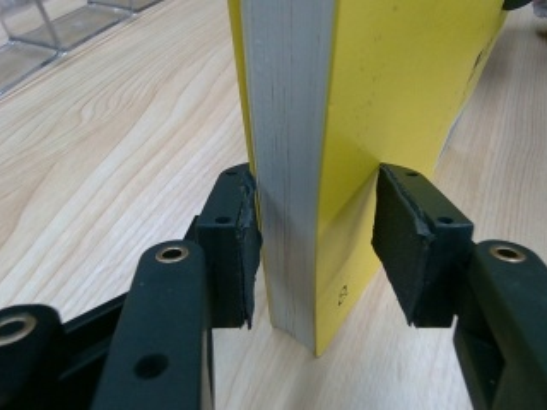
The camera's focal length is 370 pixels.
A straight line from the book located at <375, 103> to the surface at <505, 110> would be 7.8 in long.
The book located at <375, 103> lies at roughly 3.4 in from the camera.
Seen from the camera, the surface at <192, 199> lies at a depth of 7.2 in.
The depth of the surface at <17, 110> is 9.1 in.
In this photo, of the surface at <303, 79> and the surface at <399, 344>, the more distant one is the surface at <399, 344>.
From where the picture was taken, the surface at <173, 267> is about 2.7 in away.
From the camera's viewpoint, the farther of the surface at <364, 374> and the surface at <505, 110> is the surface at <505, 110>.
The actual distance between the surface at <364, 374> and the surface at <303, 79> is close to 4.2 in.
